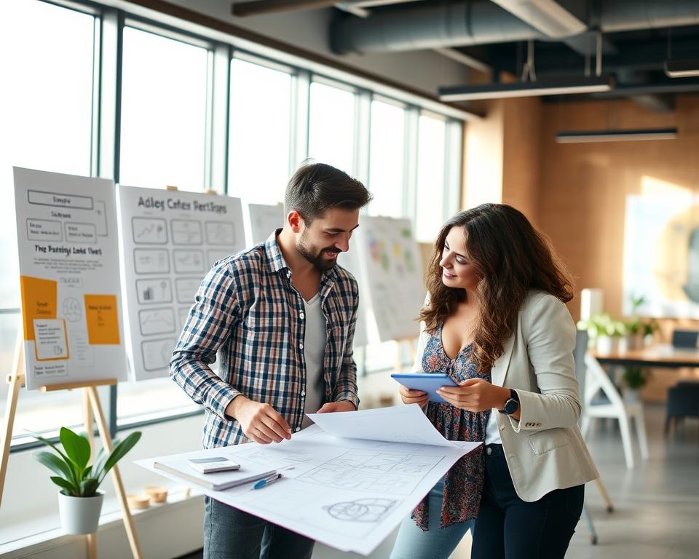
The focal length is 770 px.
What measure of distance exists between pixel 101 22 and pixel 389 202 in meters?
3.61

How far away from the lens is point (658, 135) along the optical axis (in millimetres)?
8164

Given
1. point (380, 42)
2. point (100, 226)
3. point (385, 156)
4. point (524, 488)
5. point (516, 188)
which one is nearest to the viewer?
point (524, 488)

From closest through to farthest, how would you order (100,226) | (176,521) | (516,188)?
(100,226)
(176,521)
(516,188)

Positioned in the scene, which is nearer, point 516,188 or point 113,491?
point 113,491

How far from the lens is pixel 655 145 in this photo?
9430mm

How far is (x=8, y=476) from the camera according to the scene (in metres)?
3.93

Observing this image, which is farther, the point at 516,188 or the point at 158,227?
the point at 516,188

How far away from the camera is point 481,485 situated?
1972mm

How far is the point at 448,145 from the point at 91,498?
20.9 ft

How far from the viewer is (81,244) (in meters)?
3.38

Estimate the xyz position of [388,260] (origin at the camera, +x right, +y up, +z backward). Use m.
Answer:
(0.30, 0.15, -5.82)

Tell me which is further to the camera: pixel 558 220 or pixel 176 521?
pixel 558 220

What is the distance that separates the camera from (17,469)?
3.96m

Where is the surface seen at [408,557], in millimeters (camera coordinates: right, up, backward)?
(160, -761, -2090)

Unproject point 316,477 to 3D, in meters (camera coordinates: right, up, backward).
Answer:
(-0.07, -0.44, -1.71)

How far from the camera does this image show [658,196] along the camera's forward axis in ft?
30.9

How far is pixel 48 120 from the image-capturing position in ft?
13.8

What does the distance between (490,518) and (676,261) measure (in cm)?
818

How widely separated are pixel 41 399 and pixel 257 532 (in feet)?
9.01

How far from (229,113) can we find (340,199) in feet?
11.6

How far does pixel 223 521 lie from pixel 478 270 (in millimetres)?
920

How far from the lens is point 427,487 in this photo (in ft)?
5.31
